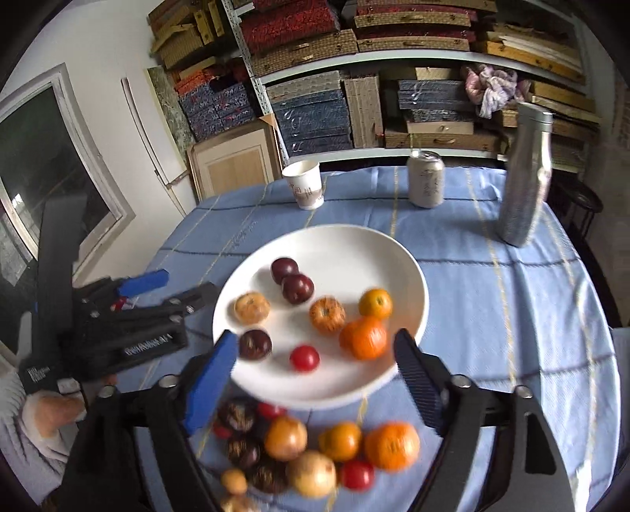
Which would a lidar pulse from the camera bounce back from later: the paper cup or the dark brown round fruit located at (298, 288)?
The paper cup
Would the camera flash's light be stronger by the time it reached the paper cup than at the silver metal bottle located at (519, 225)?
No
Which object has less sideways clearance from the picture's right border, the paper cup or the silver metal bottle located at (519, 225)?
The silver metal bottle
